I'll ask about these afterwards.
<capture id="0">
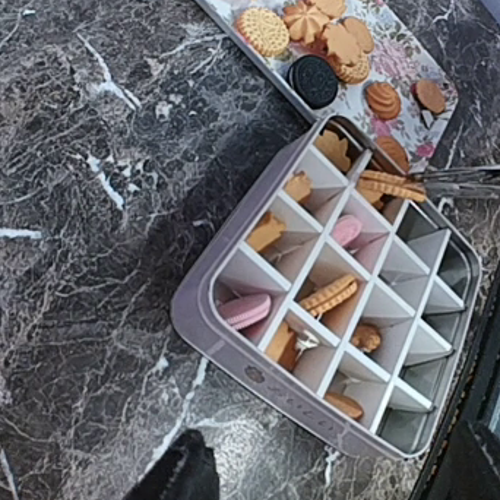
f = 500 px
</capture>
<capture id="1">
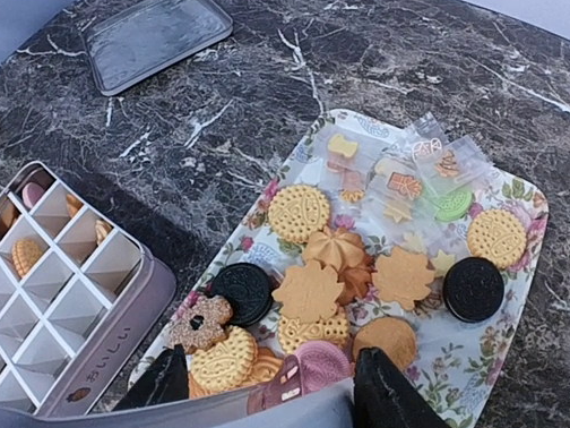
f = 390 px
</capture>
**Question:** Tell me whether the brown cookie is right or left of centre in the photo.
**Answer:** left

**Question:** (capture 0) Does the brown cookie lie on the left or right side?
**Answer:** right

